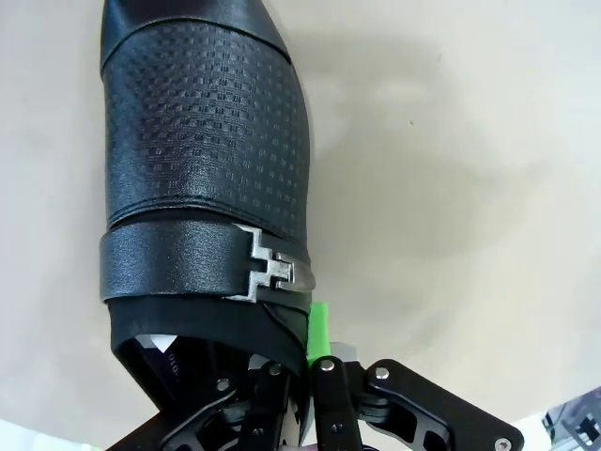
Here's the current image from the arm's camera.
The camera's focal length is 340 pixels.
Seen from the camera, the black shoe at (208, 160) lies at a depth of 11 cm.
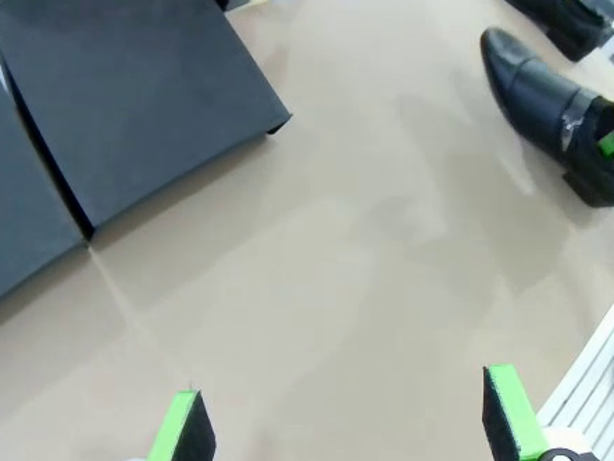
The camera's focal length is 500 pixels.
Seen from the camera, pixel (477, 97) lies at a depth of 66 cm.
